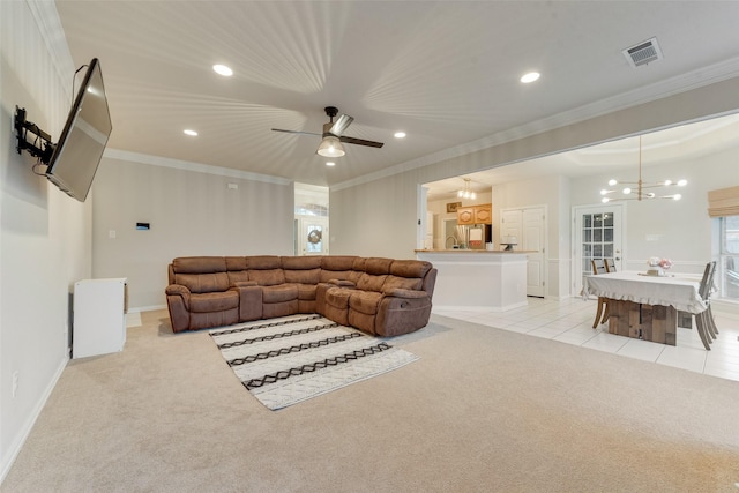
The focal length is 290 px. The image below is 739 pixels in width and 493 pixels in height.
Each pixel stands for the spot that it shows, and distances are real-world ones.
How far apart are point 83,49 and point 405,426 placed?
375 cm

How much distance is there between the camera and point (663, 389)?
230cm

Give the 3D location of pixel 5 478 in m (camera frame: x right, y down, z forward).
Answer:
(-1.73, 1.11, 1.40)

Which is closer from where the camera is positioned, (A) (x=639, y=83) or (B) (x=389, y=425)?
(B) (x=389, y=425)

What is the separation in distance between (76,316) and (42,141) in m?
1.74

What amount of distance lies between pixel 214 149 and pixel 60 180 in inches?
132

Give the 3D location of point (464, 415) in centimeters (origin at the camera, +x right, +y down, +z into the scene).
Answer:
(63, 112, 196)

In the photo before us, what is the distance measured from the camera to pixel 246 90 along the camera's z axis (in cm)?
296

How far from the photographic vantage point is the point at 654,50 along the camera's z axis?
90.5 inches

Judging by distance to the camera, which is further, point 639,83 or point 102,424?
point 639,83

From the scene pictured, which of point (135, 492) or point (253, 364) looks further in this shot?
point (253, 364)

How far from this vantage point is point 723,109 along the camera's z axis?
2549 millimetres

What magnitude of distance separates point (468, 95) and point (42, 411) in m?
4.30

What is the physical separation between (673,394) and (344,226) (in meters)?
5.89

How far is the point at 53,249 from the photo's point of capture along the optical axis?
2.37 metres

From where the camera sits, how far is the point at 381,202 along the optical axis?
6.12 meters

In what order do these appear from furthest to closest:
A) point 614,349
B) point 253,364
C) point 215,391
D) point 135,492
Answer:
point 614,349
point 253,364
point 215,391
point 135,492

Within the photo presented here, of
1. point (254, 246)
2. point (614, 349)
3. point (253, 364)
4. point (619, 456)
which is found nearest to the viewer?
point (619, 456)

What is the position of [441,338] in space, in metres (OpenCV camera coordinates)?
(0.86, 1.10, 3.51)

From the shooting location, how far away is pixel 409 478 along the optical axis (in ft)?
4.70

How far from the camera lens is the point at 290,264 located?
516 centimetres

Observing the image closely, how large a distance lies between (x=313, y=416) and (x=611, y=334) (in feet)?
12.8

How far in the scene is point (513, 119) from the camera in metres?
3.63
